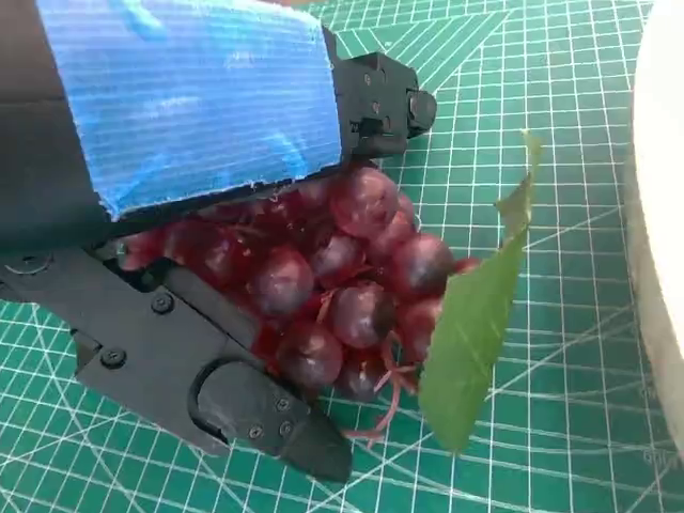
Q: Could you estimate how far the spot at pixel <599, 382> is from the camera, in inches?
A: 4.4 inches.
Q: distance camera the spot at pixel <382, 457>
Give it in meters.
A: 0.114 meters.
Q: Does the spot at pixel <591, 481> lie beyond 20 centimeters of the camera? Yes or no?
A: No.
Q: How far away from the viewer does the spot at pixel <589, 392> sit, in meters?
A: 0.110 meters.
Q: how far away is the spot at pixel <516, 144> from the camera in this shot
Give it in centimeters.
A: 16.5 centimeters.
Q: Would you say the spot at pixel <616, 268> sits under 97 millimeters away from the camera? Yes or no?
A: No.
